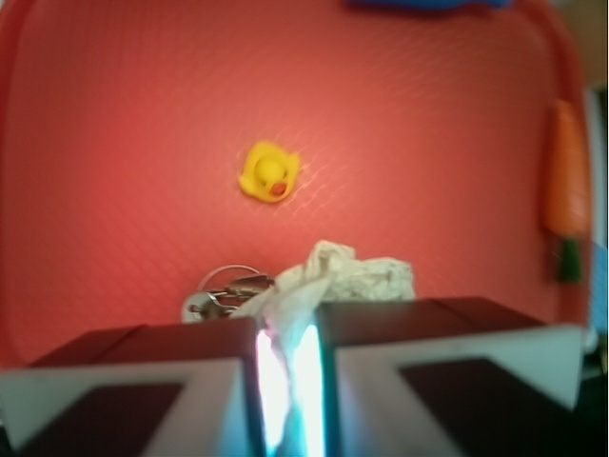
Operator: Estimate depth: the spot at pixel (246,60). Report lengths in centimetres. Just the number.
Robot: 18.6
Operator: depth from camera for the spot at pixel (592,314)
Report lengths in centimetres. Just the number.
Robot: 20.8
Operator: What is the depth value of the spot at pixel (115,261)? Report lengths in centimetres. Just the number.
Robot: 18.0
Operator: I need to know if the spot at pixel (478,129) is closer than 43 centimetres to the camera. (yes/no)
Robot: Yes
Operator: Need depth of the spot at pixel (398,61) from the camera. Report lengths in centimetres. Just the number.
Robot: 19.5
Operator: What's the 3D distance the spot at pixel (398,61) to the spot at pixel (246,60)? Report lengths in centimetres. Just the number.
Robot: 9.6
